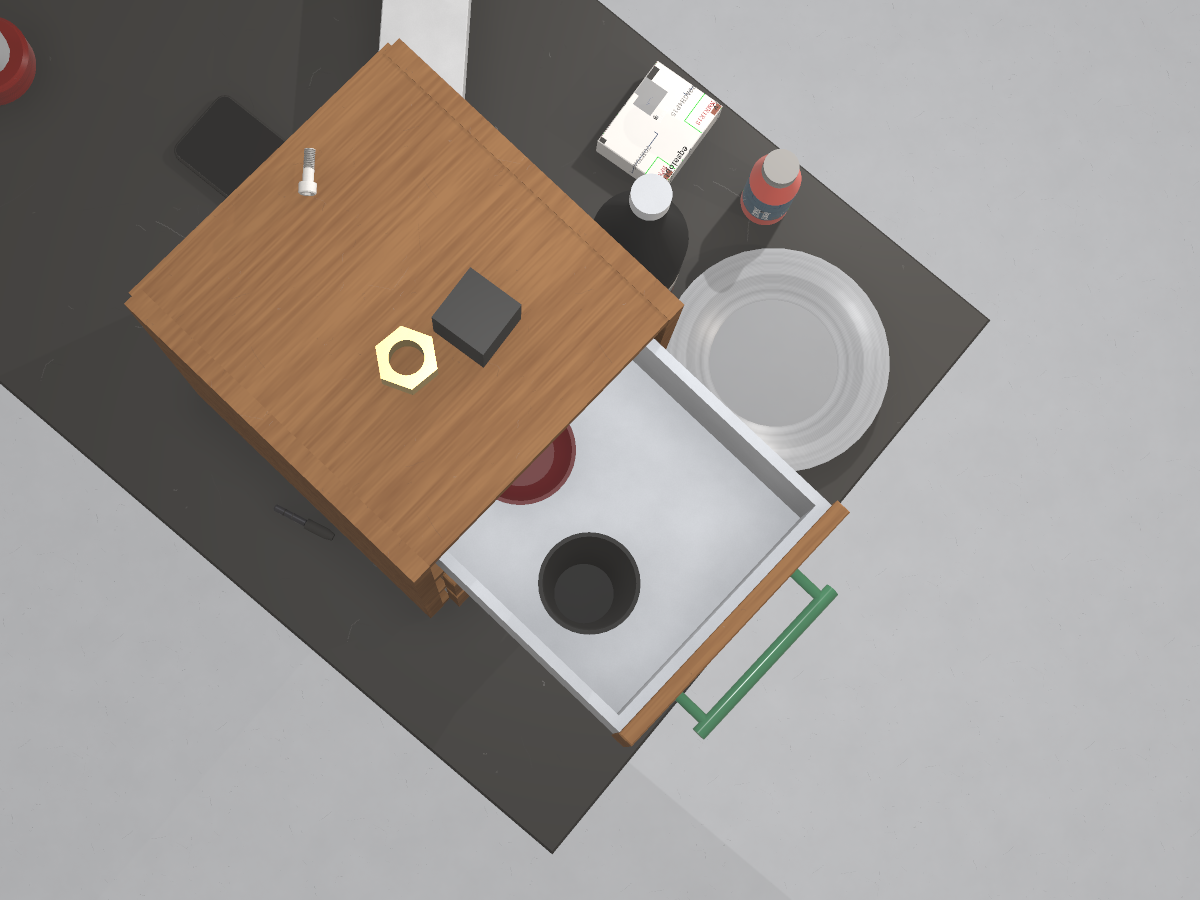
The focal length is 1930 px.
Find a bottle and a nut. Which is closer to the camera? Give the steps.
Bottle: at (771, 187), depth ≈ 160.8 cm
Nut: at (398, 342), depth ≈ 130.0 cm
Depths: 130.0 < 160.8
Closer: nut
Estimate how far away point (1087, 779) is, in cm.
249.7
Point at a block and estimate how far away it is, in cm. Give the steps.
Pixel: (476, 317)
Endpoints: (454, 346), (498, 288)
Size in the image = sqrt((498 - 454)^2 + (346 - 288)^2) = 73 px
Real size ≈ 4.9 cm
Distance from the camera = focal length * real size / size in the image = 1930 * 4.9 / 73 = 129.5 cm
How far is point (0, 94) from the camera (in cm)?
164.7
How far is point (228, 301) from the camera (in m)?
1.317
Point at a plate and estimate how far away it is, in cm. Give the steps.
Pixel: (786, 350)
Endpoints: (709, 268), (872, 420)
Size in the image = sqrt((872 - 709)^2 + (420 - 268)^2) = 223 px
Real size ≈ 19.1 cm
Distance from the camera = focal length * real size / size in the image = 1930 * 19.1 / 223 = 165.3 cm
